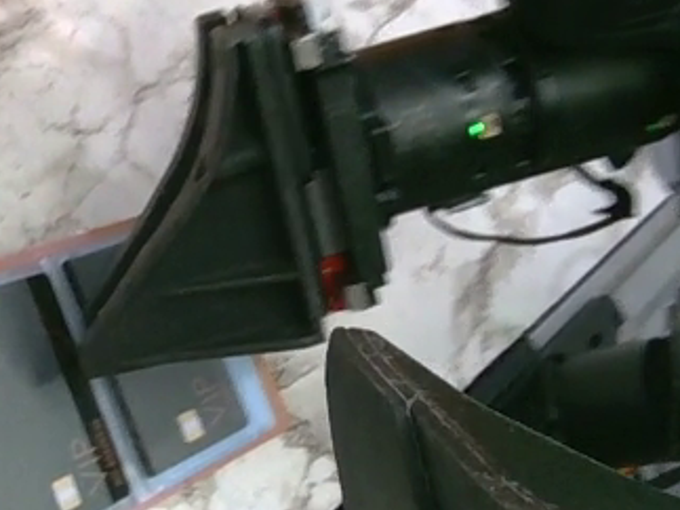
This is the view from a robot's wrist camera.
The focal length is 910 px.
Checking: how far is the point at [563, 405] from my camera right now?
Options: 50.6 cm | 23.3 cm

50.6 cm

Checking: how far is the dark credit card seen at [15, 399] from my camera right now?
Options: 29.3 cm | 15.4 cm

29.3 cm

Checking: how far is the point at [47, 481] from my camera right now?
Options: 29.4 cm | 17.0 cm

29.4 cm

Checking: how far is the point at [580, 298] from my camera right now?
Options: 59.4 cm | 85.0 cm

59.4 cm

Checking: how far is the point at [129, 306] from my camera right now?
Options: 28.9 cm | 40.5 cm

28.9 cm

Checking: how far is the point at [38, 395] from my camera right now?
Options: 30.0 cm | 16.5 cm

30.0 cm

